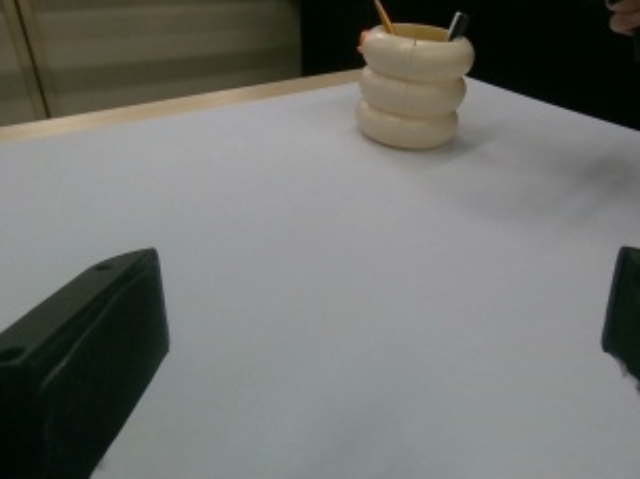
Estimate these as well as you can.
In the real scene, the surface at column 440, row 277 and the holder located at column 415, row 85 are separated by 19.8 cm, point to point.
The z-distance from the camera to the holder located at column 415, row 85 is 39.8 cm.
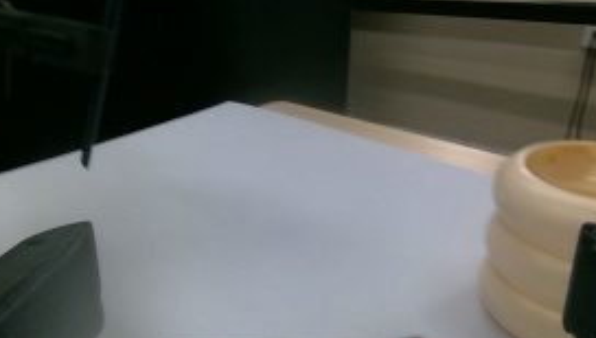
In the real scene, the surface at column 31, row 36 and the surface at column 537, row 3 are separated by 108.2 cm, point to point.
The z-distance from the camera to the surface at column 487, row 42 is 152.0 cm.
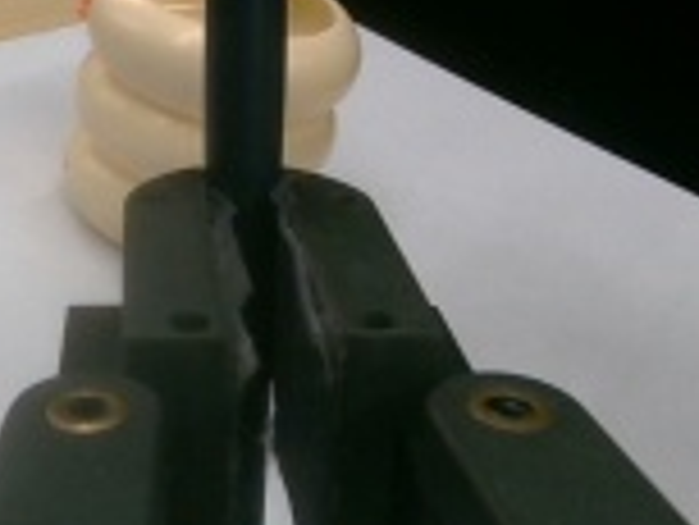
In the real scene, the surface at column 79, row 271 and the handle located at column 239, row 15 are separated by 29.1 cm, point to point.
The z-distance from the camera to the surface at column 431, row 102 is 57.7 cm.
